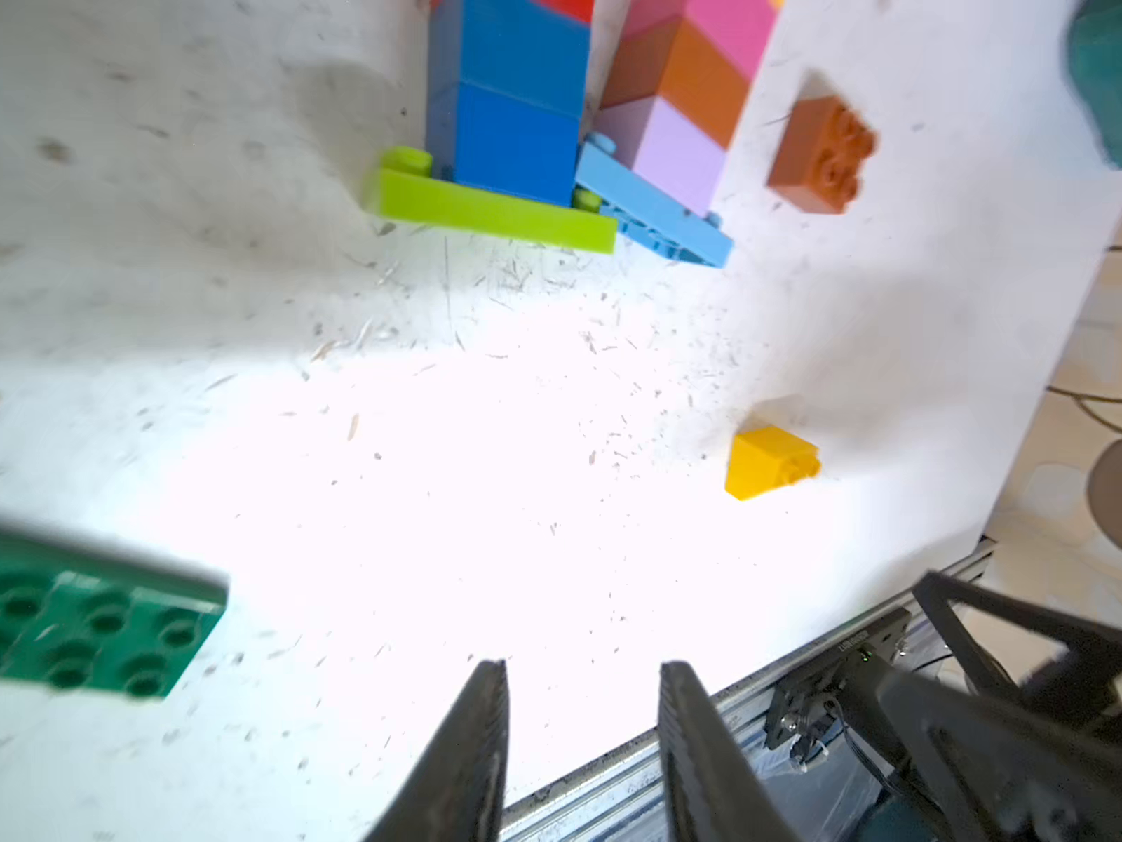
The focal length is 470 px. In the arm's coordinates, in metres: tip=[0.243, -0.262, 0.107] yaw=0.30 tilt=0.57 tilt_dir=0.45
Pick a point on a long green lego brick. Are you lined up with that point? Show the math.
Long green lego brick: pixel (27, 609)
Where the gripper would land: (445, 482)
Gap right in the image ≈ -0.103 m
Gap up in the image ≈ 0.002 m
Image right, in the arm's axes = (cos(yaw), sin(yaw)) = (cos(0.30), sin(0.30)) = (0.955, 0.296)
Image up, in the arm's axes = (-sin(yaw), cos(yaw)) = (-0.296, 0.955)
Move = gap right × image right + gap up × image up = -0.103 × (0.955, 0.296) + 0.002 × (-0.296, 0.955) = (-0.099, -0.029) m
Goal = tip + move = (0.243, -0.262) + (-0.099, -0.029) = (0.144, -0.291) m
Distance to move = √((-0.099)² + (-0.029)²) = 0.103 m
Lined up (within 0.02 m)? 0.103 ≥ 0.02, so no
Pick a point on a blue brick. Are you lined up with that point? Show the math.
Blue brick: pixel (499, 144)
Where the gripper would land: (445, 482)
Gap right in the image ≈ 0.014 m
Gap up in the image ≈ 0.097 m
Image right, in the arm's axes = (cos(yaw), sin(yaw)) = (cos(0.30), sin(0.30)) = (0.955, 0.296)
Image up, in the arm's axes = (-sin(yaw), cos(yaw)) = (-0.296, 0.955)
Move = gap right × image right + gap up × image up = 0.014 × (0.955, 0.296) + 0.097 × (-0.296, 0.955) = (-0.015, 0.097) m
Goal = tip + move = (0.243, -0.262) + (-0.015, 0.097) = (0.228, -0.165) m
Distance to move = √((-0.015)² + 0.097²) = 0.098 m
Lined up (within 0.02 m)? 0.098 ≥ 0.02, so no
